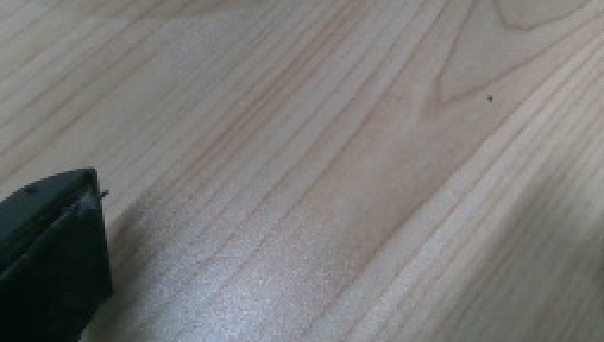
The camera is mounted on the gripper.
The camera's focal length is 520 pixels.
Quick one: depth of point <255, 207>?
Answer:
Around 10.8 centimetres.
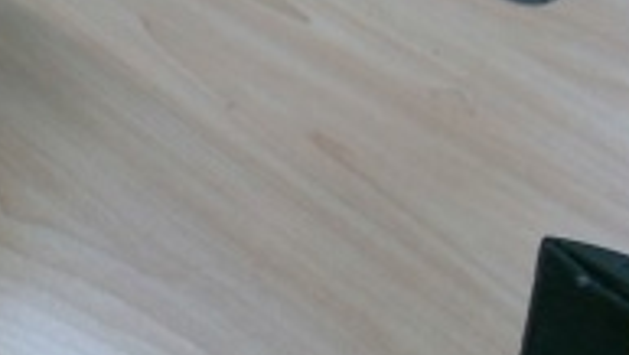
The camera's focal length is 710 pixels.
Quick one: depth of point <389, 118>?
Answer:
Around 32.0 centimetres.
